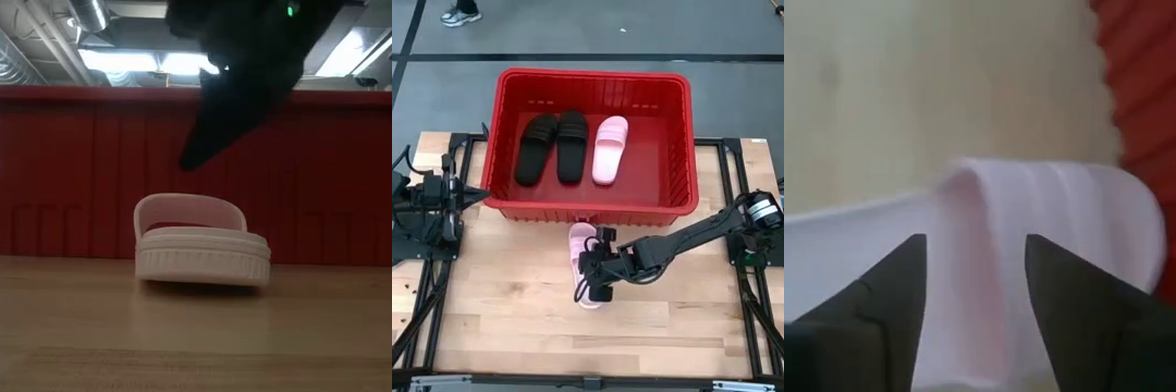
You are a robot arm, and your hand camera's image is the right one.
Give the depth of the strap at column 1057, row 207 relative to the camera. (Unit: inches) Roughly is fine.
Answer: 6 inches.
Is the strap at column 1057, row 207 positioned to the left or right of the gripper in this frame?
Answer: Right.
